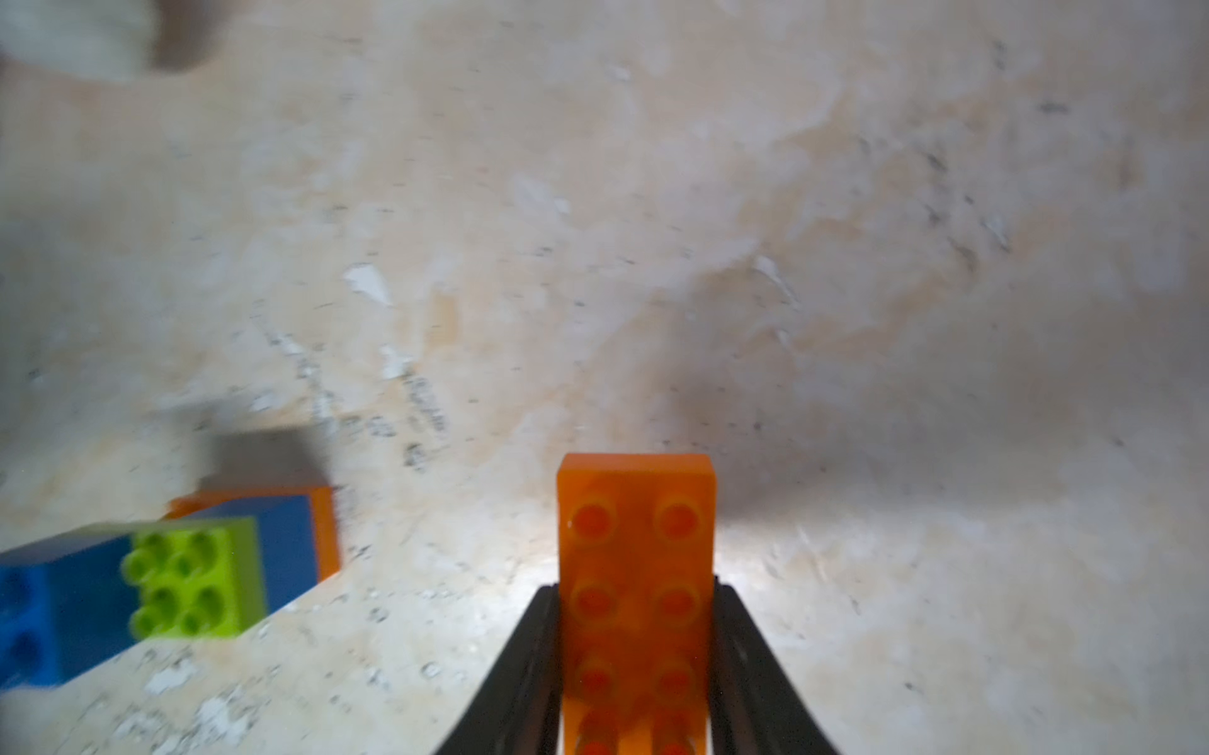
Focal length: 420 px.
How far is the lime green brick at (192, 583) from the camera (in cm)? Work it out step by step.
True span: about 3.1 cm
Edges: (187, 523), (198, 637)
Span in the image = sqrt((198 - 187)^2 + (637 - 523)^2) = 115 px
Distance from the camera = focal length * true span / span in the image = 420 * 3.1 / 115 = 11.3 cm
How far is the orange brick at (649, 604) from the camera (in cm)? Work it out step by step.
True span: about 2.8 cm
Edges: (560, 604), (711, 604)
Span in the image = 711 - 560 = 151 px
Distance from the camera = focal length * true span / span in the image = 420 * 2.8 / 151 = 7.8 cm
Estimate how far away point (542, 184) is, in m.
0.14
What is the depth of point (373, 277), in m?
0.15
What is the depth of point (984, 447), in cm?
12.8
